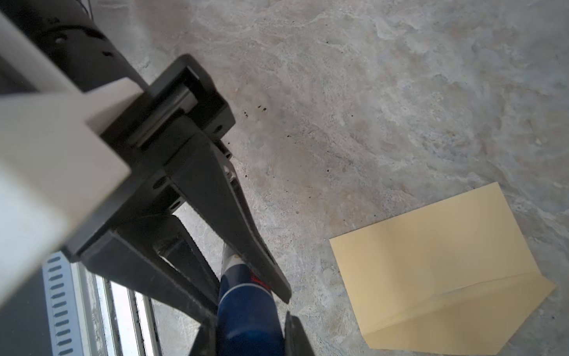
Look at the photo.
<question>Now determine: pixel x=428, y=331 or pixel x=557, y=141, which is farther from the camera? Answer in a sentence.</question>
<answer>From the camera's viewpoint, the farther of pixel x=428, y=331 and pixel x=557, y=141 is pixel x=557, y=141.</answer>
<question>What's the camera's distance to pixel x=67, y=302? In cm, please. Answer in a sentence.</question>
<answer>From where the picture was taken, pixel x=67, y=302 is about 30.8 cm away.</answer>
<question>How much greater is the camera distance to the envelope at x=432, y=272 than to the blue tube at x=249, y=337? In cm, please. Answer in a sentence.</question>
<answer>Measured from the camera, the envelope at x=432, y=272 sits behind the blue tube at x=249, y=337 by 25.9 cm.</answer>
<question>Could you estimate how far pixel x=332, y=351 is from the camera? In cm, please. Answer in a sentence.</question>
<answer>Measured from the camera, pixel x=332, y=351 is 32.1 cm away.</answer>
